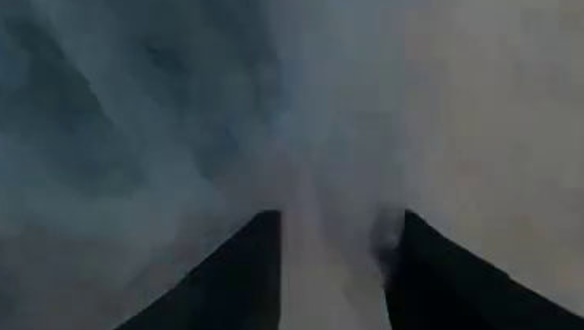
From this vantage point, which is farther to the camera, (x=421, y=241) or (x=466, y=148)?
(x=466, y=148)

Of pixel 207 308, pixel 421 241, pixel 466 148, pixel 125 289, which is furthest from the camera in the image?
pixel 466 148

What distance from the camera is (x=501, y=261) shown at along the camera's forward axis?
23.3 cm

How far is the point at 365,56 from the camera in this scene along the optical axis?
228mm

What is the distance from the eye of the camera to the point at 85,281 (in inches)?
6.97

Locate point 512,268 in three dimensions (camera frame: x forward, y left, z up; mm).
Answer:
(234, -98, -46)

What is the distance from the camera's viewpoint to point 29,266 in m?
0.173

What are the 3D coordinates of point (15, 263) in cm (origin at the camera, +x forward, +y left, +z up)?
(17.1, 9.2, -3.3)

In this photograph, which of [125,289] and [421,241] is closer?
[421,241]

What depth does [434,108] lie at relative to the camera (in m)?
0.235

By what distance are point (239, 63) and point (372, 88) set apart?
0.060 metres

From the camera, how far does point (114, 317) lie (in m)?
0.178

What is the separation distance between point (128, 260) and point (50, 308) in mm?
29

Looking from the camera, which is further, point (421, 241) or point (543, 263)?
point (543, 263)

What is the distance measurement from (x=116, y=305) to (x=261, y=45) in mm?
113

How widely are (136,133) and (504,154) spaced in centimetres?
16.5

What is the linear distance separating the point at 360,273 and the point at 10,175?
135mm

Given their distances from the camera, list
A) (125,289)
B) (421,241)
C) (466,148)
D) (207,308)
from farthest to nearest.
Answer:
(466,148)
(125,289)
(421,241)
(207,308)

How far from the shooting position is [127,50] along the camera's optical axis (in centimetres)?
19.0

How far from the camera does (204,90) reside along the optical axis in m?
0.199

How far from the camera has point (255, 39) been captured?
8.27 inches

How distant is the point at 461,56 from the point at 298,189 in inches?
4.14

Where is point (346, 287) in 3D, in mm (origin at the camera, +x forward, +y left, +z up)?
(208, -21, -48)
